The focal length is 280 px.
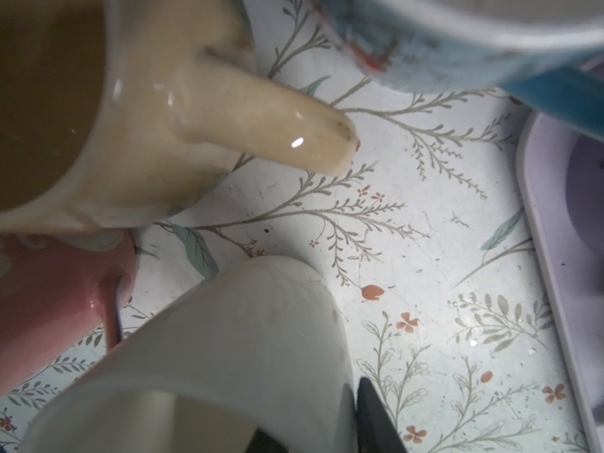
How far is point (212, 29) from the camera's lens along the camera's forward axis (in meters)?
0.069

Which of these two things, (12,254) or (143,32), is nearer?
(143,32)

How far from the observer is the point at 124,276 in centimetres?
15.2

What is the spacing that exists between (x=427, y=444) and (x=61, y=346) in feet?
0.680

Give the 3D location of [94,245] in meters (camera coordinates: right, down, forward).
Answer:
(-0.097, 0.009, 0.139)

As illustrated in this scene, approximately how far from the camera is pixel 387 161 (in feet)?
0.439

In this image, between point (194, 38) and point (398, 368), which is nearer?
point (194, 38)

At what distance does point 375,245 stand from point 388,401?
0.096 metres

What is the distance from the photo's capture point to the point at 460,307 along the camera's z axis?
144mm

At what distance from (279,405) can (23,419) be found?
28.3 cm

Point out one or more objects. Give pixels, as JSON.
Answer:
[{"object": "white mug", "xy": [226, 352]}]

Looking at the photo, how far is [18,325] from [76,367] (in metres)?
0.127

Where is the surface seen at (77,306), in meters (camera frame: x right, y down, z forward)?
(-0.098, 0.033, 0.131)

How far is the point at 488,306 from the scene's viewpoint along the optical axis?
0.463ft

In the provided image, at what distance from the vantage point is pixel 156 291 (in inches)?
6.93

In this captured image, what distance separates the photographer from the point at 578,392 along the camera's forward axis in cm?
13.8

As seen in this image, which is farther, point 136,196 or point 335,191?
point 335,191

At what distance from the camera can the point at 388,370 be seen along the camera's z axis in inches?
6.35
